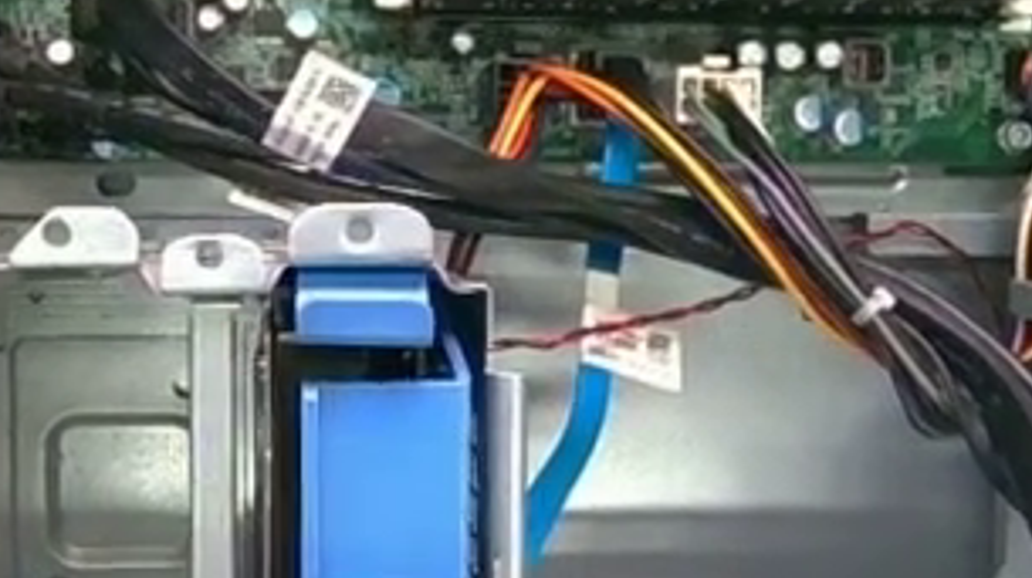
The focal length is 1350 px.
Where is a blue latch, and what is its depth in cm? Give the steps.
Pixel: (387, 444)
Opposite edges: (299, 430), (472, 430)
Size in the image = 472 - 299 = 173 px
True size ~ 2.1 cm
Depth = focal length * true size / size in the image = 1350 * 2.1 / 173 = 16.4 cm
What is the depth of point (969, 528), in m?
0.335
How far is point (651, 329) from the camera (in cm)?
26.7
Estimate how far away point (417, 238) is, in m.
0.162
